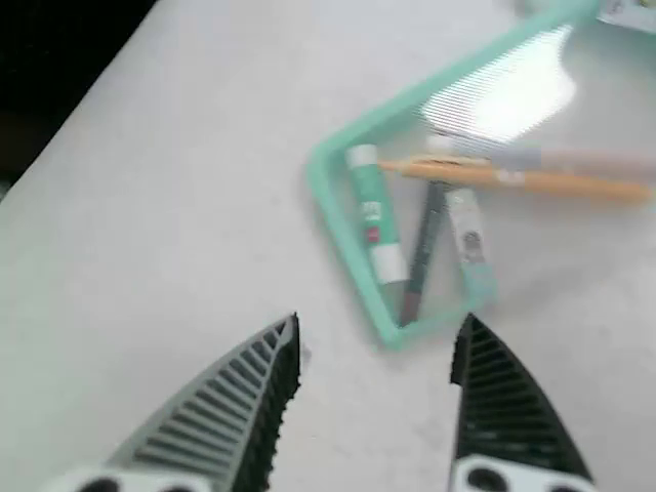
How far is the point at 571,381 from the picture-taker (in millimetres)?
261

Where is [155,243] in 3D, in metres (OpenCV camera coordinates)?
(-0.130, -0.002, 0.346)

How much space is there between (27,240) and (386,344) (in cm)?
30.1

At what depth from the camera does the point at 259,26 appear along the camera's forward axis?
338 millimetres

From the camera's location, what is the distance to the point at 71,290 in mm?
361

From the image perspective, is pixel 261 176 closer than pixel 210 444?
No

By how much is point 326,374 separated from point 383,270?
7.7 centimetres

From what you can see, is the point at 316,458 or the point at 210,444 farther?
the point at 316,458

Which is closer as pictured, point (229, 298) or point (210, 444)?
point (210, 444)

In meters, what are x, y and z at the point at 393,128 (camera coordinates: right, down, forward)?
(0.042, -0.077, 0.306)

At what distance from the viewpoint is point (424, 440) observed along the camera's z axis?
0.280m

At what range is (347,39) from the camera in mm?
321

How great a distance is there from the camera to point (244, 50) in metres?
0.340

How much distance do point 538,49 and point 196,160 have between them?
241 mm

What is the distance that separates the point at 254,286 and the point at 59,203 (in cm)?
18.2

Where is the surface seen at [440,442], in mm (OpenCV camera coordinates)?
(66, 117, 277)

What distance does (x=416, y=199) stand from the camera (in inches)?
11.72

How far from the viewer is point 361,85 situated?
31.6 cm

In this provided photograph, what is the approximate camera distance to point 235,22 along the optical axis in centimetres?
34.4

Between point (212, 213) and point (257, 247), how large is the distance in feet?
0.144

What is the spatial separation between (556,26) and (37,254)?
0.409 m
